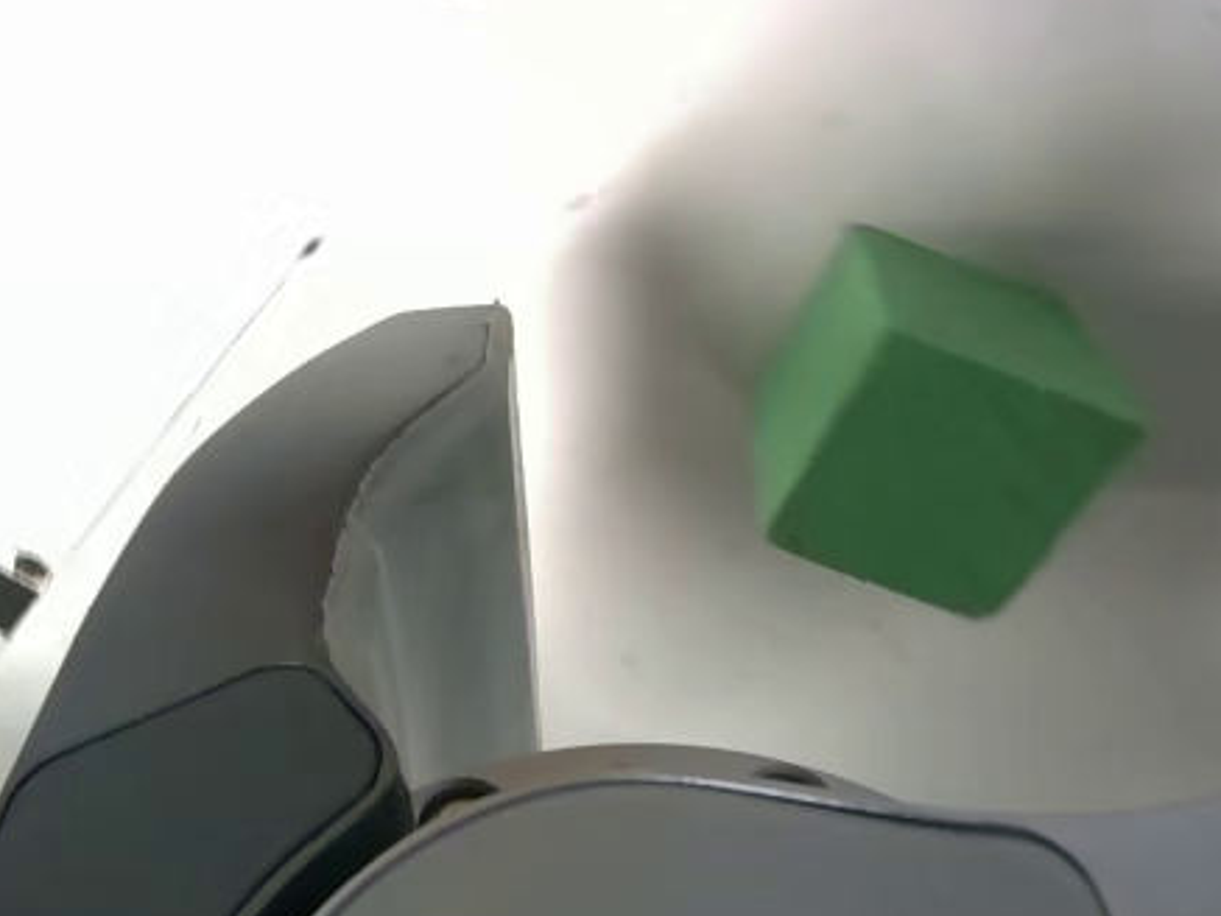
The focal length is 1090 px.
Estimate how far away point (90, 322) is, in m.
0.211
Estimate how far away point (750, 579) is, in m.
0.220
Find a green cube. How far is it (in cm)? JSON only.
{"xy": [945, 417], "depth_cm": 15.1}
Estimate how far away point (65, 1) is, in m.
0.179
